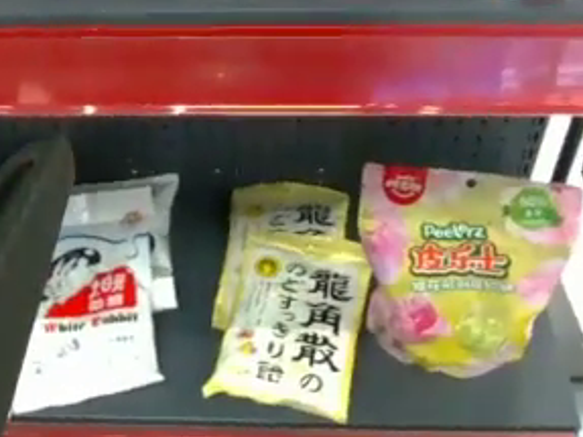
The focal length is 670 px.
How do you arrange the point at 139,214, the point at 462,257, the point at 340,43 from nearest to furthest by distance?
the point at 340,43 → the point at 462,257 → the point at 139,214

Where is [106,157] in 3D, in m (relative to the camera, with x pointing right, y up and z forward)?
(-0.225, 0.074, 0.801)

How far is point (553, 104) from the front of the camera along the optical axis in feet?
1.064

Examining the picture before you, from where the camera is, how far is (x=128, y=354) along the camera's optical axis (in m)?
0.654

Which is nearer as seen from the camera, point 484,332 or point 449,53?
point 449,53

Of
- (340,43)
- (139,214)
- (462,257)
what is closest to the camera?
(340,43)

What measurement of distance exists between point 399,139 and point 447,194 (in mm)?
222

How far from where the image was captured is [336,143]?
30.70 inches

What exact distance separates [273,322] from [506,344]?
226 mm

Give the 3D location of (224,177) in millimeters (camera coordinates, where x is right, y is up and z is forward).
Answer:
(-83, 50, 814)

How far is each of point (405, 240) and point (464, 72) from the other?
0.288m

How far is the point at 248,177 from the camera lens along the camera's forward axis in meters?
0.813

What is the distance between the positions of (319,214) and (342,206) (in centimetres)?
3.2

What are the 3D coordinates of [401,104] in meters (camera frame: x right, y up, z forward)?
(0.053, 0.056, 0.323)

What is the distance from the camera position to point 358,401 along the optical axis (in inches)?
25.53

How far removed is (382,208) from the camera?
579 mm

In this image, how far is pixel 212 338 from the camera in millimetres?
686

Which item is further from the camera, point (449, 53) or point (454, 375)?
point (454, 375)

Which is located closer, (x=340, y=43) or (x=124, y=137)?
(x=340, y=43)

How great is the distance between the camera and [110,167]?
0.809 metres

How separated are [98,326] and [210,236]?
171 mm

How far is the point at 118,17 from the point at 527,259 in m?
0.413

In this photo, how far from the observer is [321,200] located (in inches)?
31.11
